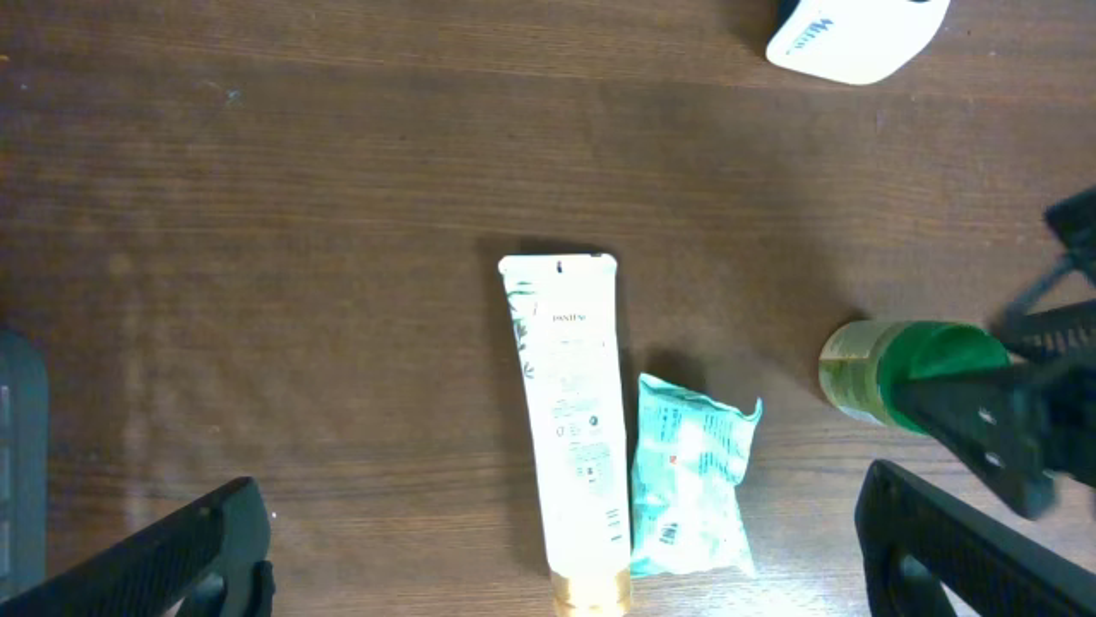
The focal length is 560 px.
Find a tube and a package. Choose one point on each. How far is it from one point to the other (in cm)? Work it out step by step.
Tube: at (560, 285), depth ≈ 34.0 cm
Package: at (694, 429), depth ≈ 32.9 cm
Offset in the image plane ≈ 11.6 cm
Depth offset = 34.0 - 32.9 = 1.1 cm
Straight-line distance = √(offset in the image plane² + depth offset²) = √(11.6² + 1.1²) = 11.7 cm
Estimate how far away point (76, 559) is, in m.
0.317
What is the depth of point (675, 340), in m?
0.370
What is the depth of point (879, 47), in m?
0.346
